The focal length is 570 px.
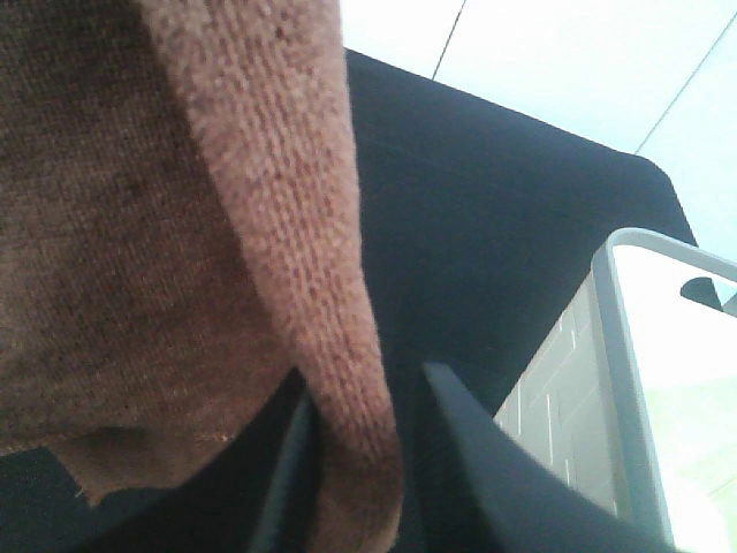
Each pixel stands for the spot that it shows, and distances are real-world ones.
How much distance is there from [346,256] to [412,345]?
0.462m

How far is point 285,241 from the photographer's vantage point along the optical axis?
0.308 ft

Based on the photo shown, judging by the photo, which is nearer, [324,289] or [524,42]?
[324,289]

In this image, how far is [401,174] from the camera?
0.748 meters

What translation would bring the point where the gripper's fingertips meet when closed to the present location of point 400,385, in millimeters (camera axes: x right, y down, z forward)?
(28, 84, 394)

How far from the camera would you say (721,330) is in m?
0.403

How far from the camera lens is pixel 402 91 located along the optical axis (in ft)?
2.984

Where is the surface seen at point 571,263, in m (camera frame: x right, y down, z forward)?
(0.255, 0.008, 0.726)

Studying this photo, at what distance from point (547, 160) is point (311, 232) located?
2.846ft

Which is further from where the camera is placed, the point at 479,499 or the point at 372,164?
the point at 372,164

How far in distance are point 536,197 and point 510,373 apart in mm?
333

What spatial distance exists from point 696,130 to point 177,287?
0.850m

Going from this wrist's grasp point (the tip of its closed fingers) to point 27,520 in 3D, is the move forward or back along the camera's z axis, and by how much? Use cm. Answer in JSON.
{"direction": "forward", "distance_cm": 23.2}

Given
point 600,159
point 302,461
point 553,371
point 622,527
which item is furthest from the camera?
point 600,159

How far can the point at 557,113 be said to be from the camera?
85.3 centimetres

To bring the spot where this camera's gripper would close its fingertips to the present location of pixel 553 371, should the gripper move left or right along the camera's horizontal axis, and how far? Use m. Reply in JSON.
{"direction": "right", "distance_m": 0.128}

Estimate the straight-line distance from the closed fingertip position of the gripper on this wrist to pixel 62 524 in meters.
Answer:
0.330

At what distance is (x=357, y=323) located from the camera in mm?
99

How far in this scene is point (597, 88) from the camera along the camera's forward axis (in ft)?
2.678

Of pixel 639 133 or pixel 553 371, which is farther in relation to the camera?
pixel 639 133

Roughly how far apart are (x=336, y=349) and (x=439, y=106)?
86.4 cm

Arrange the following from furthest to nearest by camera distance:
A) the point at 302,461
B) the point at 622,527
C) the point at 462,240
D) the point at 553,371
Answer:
1. the point at 462,240
2. the point at 553,371
3. the point at 302,461
4. the point at 622,527

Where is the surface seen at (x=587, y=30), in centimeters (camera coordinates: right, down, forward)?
(29.2, -30.2, 77.6)

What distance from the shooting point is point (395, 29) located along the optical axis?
850 mm

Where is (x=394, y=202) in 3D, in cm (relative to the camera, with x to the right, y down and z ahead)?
(3.1, -6.6, 69.9)

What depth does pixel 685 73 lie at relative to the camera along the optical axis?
0.771m

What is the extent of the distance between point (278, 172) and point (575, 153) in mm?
934
